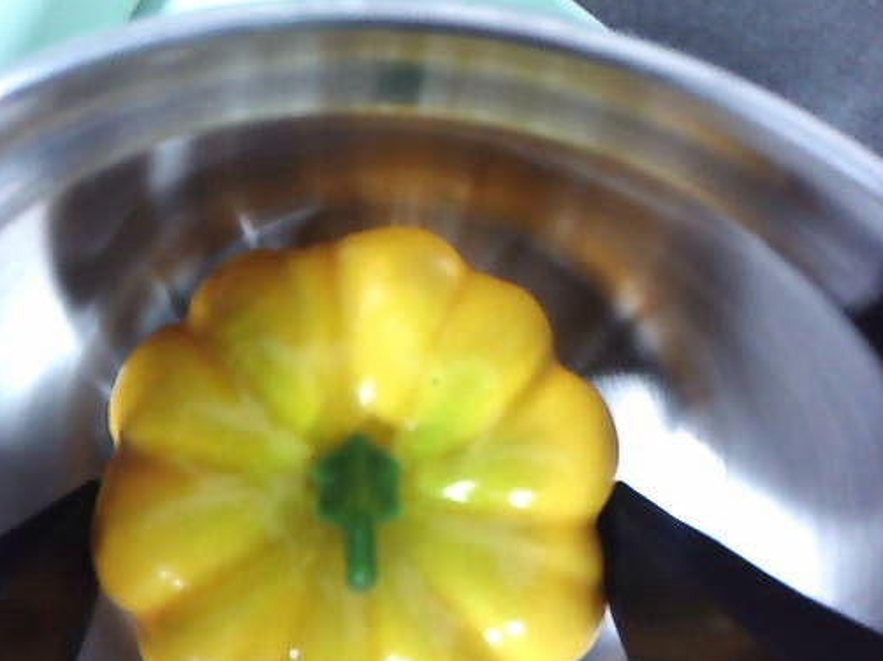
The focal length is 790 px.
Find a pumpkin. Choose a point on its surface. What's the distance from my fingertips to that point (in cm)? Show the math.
Where the fingertips would meet: pixel (354, 505), depth ≈ 12.3 cm
Pumpkin: pixel (361, 477), depth ≈ 10.4 cm
Ahead = object depth − fingertip depth = 10.4 − 12.3 = -1.9 cm
Right of the fingertips ≈ 0.1 cm
Down from the fingertips ≈ -0.8 cm
Straight-line distance = √(ahead² + right² + down²) = √((-1.9)² + 0.1² + (-0.8)²) = 2.1 cm
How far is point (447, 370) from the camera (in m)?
0.110
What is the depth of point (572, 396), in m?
0.113
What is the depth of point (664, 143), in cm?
11.8
